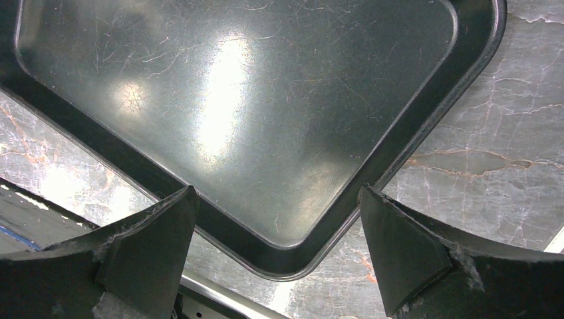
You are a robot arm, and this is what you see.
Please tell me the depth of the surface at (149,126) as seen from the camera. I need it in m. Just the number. 0.245
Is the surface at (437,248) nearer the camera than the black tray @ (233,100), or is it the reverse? surface at (437,248)
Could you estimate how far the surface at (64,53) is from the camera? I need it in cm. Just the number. 24.8
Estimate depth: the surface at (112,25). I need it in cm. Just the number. 22.8
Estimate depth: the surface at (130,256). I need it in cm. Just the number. 8.3
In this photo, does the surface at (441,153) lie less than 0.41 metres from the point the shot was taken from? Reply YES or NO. YES.
